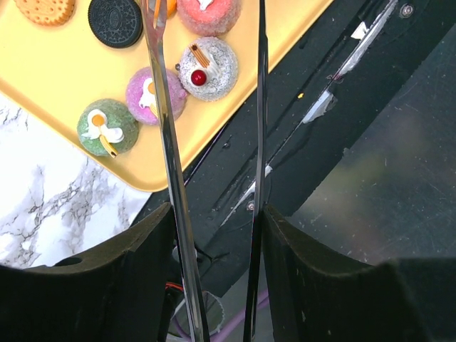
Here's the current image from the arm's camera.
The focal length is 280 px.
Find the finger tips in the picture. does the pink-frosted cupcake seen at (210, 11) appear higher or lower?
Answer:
higher
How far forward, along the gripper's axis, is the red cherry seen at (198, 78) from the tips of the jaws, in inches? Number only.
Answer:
5.1
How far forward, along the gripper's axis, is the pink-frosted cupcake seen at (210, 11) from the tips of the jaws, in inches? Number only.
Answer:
6.5
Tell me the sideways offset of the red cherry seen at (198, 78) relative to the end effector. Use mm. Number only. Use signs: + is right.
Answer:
-20
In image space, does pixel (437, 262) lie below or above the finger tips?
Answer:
below
